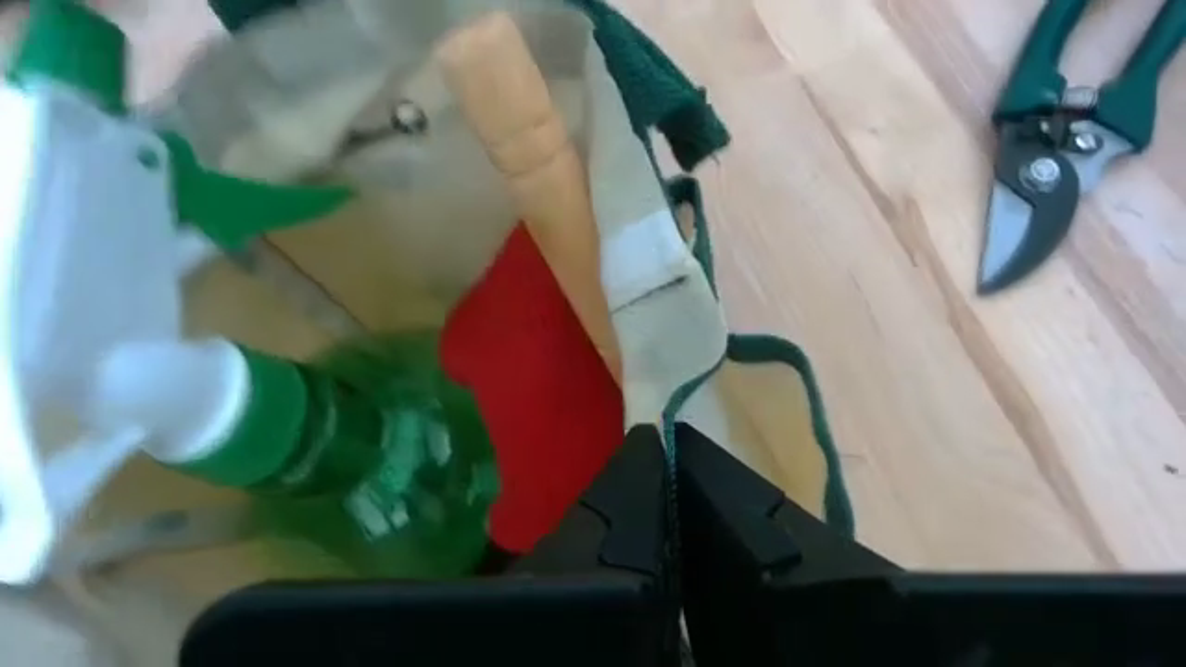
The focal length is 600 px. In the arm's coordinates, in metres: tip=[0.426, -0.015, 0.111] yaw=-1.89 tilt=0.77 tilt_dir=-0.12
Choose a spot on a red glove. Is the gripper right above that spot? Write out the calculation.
Red glove: pixel (529, 388)
Spot straight below the gripper: (653, 445)
Offset right in the image ≈ -0.031 m
Offset up in the image ≈ 0.019 m
Image right, in the arm's axes = (cos(yaw), sin(yaw)) = (cos(-1.89), sin(-1.89)) = (-0.314, -0.949)
Image up, in the arm's axes = (-sin(yaw), cos(yaw)) = (0.949, -0.314)
Move = offset right × image right + offset up × image up = -0.031 × (-0.314, -0.949) + 0.019 × (0.949, -0.314) = (0.028, 0.023) m
Target = tip + move = (0.426, -0.015) + (0.028, 0.023) = (0.454, 0.008) m
Length of the move = √(0.028² + 0.023²) = 0.036 m
Lined up (within 0.02 m)? 0.036 ≥ 0.02, so no
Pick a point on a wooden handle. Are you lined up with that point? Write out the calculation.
Wooden handle: pixel (529, 128)
Spot straight below the gripper: (653, 445)
Offset right in the image ≈ -0.018 m
Offset up in the image ≈ 0.055 m
Image right, in the arm's axes = (cos(yaw), sin(yaw)) = (cos(-1.89), sin(-1.89)) = (-0.314, -0.949)
Image up, in the arm's axes = (-sin(yaw), cos(yaw)) = (0.949, -0.314)
Move = offset right × image right + offset up × image up = -0.018 × (-0.314, -0.949) + 0.055 × (0.949, -0.314) = (0.058, 0.000) m
Target = tip + move = (0.426, -0.015) + (0.058, 0.000) = (0.484, -0.015) m
Length of the move = √(0.058² + 0.000²) = 0.058 m
Lined up (within 0.02 m)? 0.058 ≥ 0.02, so no
